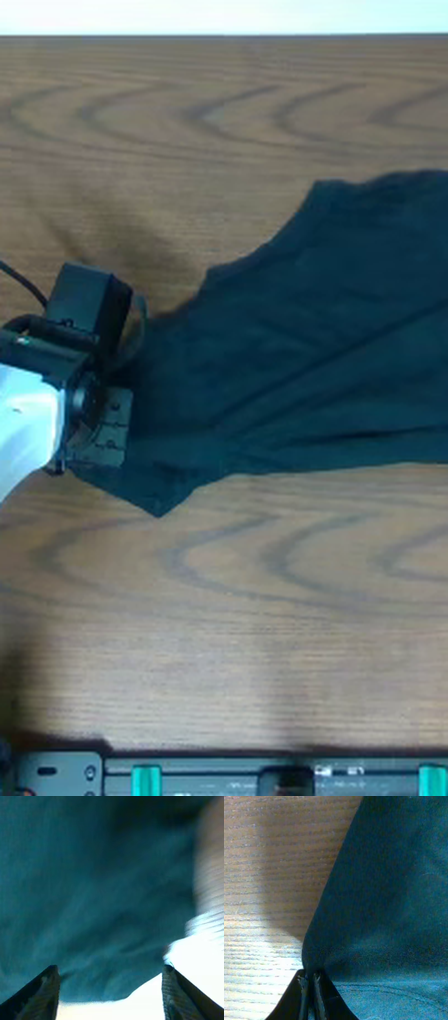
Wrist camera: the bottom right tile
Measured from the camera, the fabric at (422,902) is 106 mm away.
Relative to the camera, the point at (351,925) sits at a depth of 109 mm.
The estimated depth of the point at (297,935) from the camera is 112 mm.
